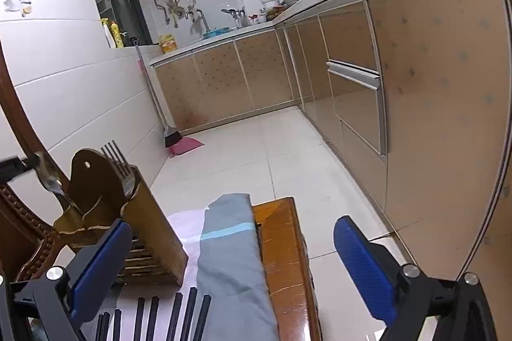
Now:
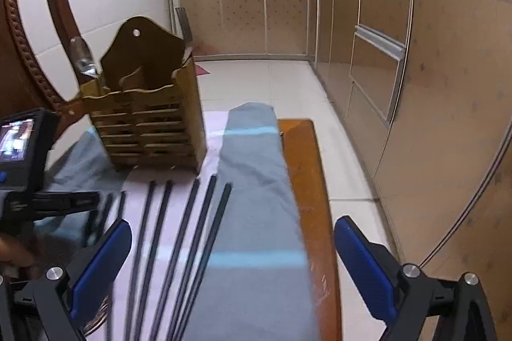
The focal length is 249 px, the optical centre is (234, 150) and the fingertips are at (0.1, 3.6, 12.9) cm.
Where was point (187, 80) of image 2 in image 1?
[139, 209]
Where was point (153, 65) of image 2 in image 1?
[110, 193]
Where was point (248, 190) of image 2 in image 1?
[225, 300]
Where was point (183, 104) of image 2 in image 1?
[141, 235]
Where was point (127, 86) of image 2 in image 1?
[89, 222]
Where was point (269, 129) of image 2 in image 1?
[243, 227]
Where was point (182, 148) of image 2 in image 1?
[157, 268]
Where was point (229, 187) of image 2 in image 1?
[207, 299]
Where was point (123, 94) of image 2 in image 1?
[87, 231]
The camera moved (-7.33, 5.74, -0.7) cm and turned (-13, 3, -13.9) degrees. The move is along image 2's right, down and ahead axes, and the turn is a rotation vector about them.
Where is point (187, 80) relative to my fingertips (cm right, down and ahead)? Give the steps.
Match in image 1: (139, 209)
Lens distortion: too large to triangulate
Depth by eye ≈ 27.0 cm
Right of the camera ≈ -5.4 cm
Down from the camera ≈ -8.0 cm
From the fingertips = (right, down, depth) - fingertips = (-5.4, -8.0, 27.0) - (0.1, 3.6, 12.9) = (-5.5, -11.6, 14.1) cm
Would closing now pinch that exact spot? no
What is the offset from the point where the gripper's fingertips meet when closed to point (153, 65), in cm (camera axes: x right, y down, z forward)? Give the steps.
Match in image 1: (110, 193)
Lens distortion: too large to triangulate
Depth by eye ≈ 29.5 cm
Right of the camera ≈ -10.5 cm
Down from the camera ≈ -11.0 cm
From the fingertips = (right, down, depth) - fingertips = (-10.5, -11.0, 29.5) - (0.1, 3.6, 12.9) = (-10.6, -14.6, 16.6) cm
Would closing now pinch that exact spot? no
